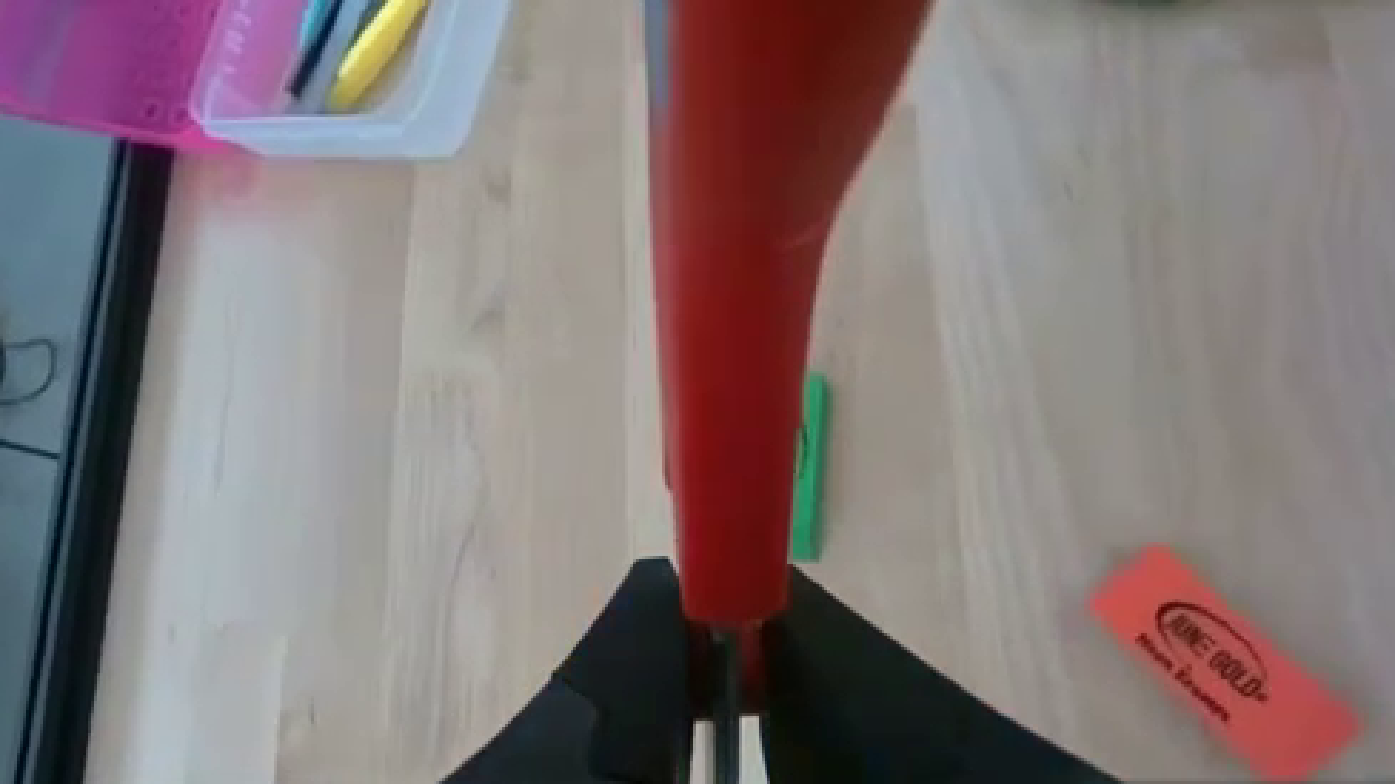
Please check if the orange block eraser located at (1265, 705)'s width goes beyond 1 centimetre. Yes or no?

yes

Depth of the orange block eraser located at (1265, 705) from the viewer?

7.3 inches

